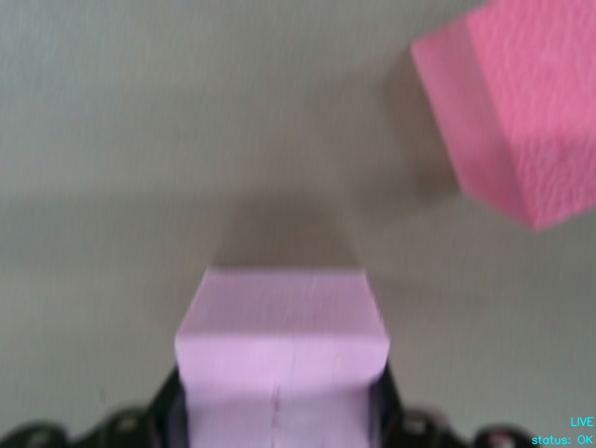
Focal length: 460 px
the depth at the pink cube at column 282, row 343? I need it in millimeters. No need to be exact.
Around 131 mm.
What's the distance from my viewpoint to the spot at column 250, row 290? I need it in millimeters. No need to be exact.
The depth is 162 mm.
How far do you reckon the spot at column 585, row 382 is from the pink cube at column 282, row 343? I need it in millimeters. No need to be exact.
My estimate is 149 mm.
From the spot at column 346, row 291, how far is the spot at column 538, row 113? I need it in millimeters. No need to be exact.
About 85 mm.
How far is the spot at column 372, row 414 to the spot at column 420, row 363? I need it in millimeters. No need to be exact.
Best guess: 67 mm.
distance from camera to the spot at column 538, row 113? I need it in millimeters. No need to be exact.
Around 111 mm.
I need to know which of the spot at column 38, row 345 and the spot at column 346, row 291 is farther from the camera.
That's the spot at column 38, row 345.
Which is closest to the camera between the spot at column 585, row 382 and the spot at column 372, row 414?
Should be the spot at column 372, row 414.
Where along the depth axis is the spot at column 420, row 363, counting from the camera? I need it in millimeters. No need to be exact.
It's 195 mm away.
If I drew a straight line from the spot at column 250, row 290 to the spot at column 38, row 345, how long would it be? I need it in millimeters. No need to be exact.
Around 103 mm, point to point.
